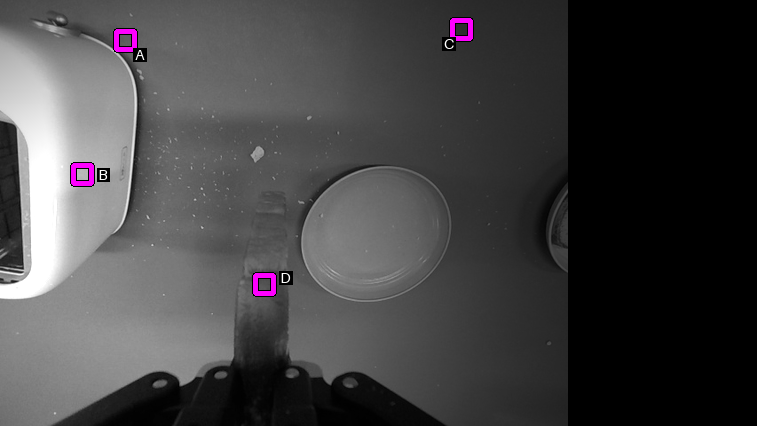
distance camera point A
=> 36.4 cm
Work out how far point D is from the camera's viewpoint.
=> 11.8 cm
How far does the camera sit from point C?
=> 37.6 cm
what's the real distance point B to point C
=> 41.3 cm
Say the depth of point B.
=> 28.7 cm
